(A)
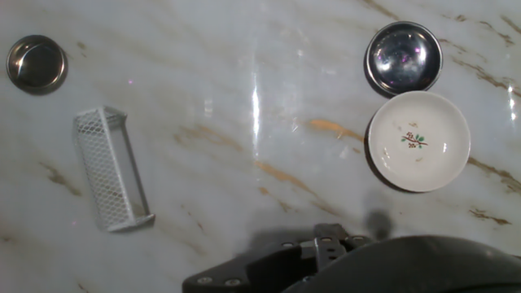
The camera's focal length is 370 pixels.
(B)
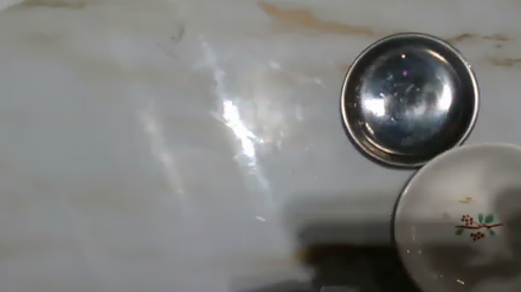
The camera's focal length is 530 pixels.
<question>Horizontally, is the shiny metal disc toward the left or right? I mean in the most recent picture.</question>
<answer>Right.</answer>
